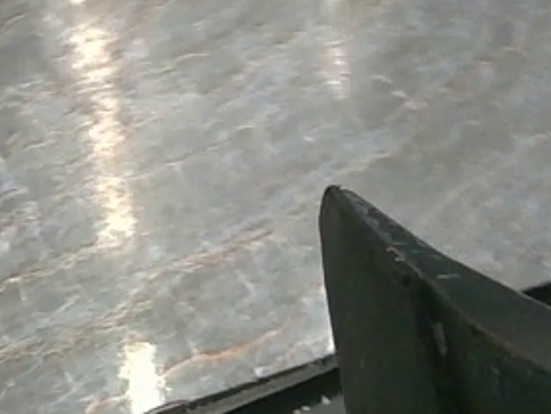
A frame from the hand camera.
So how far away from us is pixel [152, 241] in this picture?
Roughly 10.5 in.

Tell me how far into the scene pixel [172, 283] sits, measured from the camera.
Roughly 10.9 in.

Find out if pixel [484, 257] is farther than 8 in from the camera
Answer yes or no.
Yes.

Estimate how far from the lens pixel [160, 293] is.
Roughly 10.9 in.

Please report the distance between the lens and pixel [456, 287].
Roughly 4.0 in.

